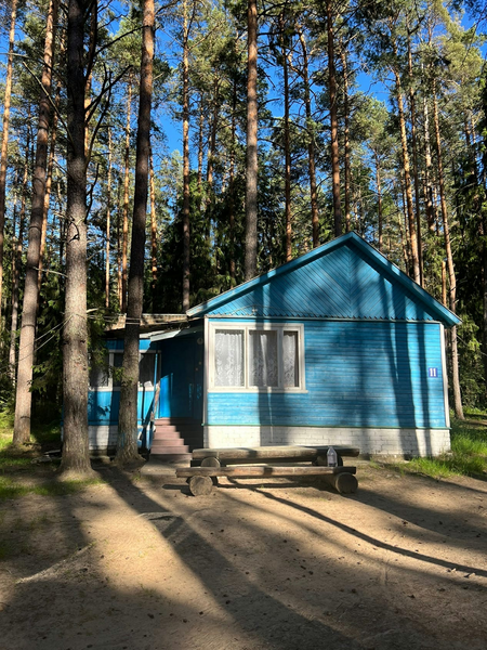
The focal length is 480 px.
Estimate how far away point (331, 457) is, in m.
8.992
